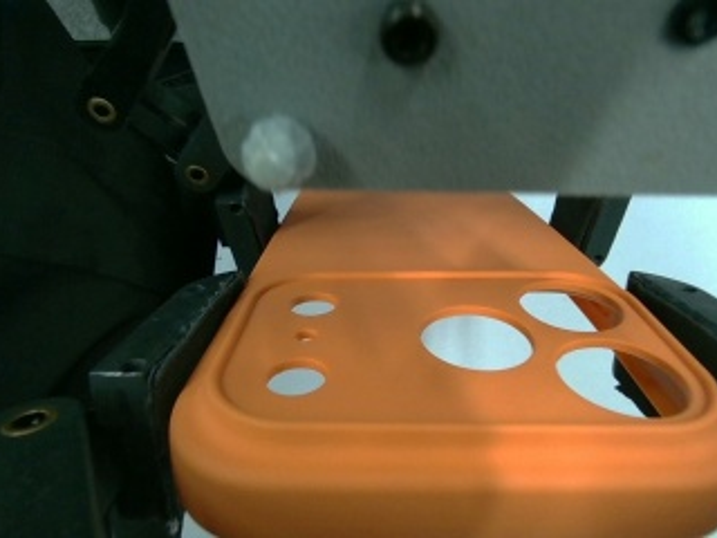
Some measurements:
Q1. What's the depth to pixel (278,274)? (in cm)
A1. 9.0 cm

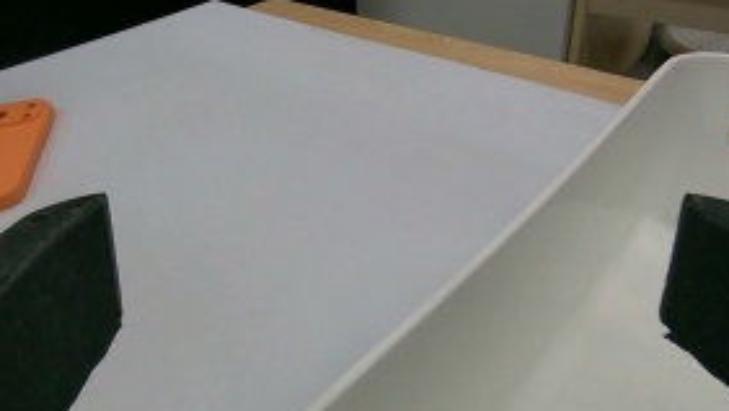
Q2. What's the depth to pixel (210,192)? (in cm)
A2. 35.5 cm

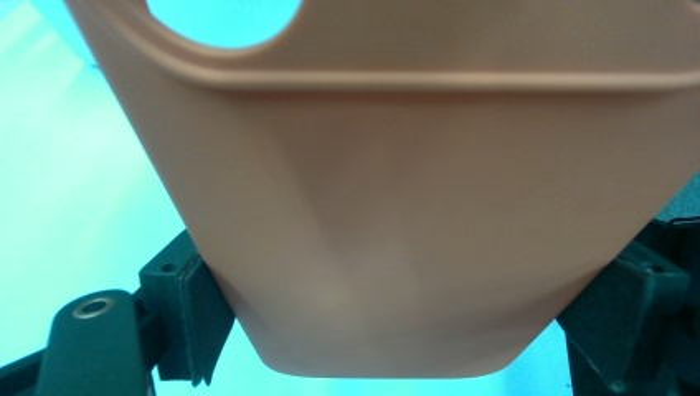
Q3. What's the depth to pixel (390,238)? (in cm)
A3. 5.7 cm

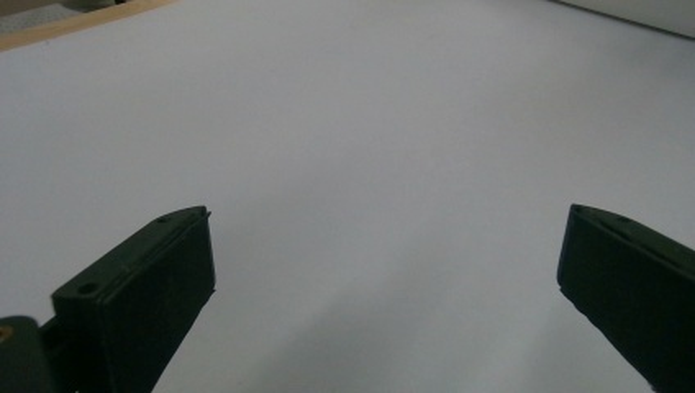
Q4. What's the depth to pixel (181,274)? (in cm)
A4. 7.5 cm

